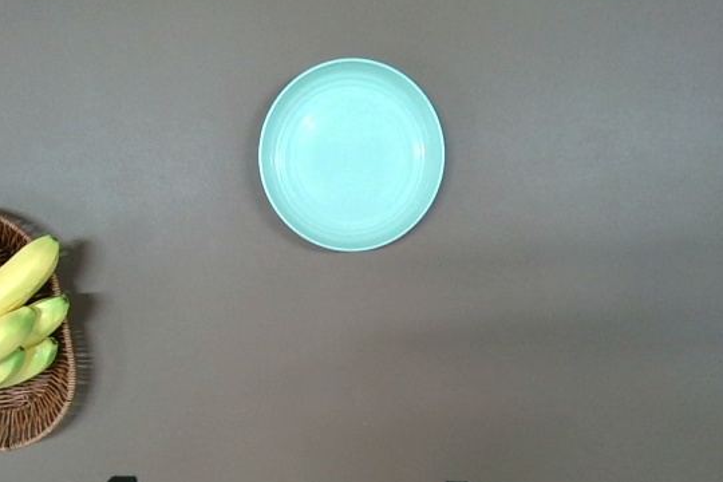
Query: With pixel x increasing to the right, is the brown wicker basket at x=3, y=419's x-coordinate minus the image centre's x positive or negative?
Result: negative
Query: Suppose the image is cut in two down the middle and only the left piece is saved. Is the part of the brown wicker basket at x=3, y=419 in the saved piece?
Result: yes
